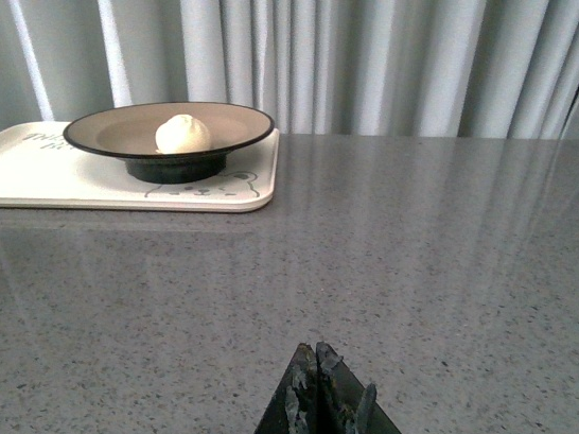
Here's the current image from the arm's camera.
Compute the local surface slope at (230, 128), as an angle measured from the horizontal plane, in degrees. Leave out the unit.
22
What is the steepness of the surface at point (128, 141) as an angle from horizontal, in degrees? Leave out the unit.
26
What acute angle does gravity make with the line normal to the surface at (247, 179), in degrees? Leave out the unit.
1
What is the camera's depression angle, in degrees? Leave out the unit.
26
